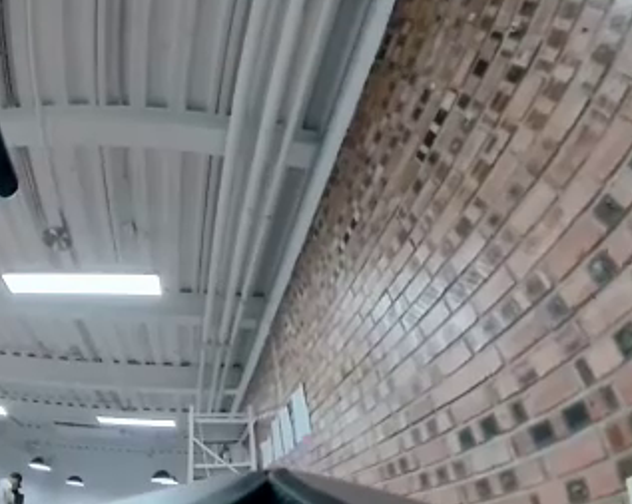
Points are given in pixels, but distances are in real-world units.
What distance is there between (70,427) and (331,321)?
16.982ft

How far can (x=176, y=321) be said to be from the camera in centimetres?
255.3

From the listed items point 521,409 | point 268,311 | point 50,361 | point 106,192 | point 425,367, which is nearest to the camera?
point 521,409

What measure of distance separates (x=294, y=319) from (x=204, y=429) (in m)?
1.876

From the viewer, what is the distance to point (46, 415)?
10.896ft

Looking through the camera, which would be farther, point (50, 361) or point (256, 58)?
point (50, 361)

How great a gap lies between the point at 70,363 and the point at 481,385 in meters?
4.352

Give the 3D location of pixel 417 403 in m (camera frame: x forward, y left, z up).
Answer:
(0.764, -0.297, -0.412)

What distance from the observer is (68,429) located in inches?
132.25

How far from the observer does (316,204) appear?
5.622 ft

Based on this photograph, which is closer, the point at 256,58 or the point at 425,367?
the point at 425,367

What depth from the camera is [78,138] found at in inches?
57.18

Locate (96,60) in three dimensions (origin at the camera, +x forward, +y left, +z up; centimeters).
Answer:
(137.5, 120.1, 117.9)

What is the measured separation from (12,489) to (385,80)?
6548 mm

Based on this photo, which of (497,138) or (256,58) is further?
(256,58)

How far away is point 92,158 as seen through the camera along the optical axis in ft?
5.607

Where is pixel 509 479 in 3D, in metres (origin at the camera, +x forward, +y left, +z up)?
(0.460, -0.415, -0.434)

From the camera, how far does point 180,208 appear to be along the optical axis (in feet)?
7.034

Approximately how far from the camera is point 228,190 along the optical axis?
1.705 meters

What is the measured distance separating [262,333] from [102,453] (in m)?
3.878

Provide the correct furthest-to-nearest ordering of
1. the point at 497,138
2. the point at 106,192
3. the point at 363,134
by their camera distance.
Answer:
the point at 106,192, the point at 363,134, the point at 497,138

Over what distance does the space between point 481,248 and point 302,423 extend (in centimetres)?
131.2

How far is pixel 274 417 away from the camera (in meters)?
1.935
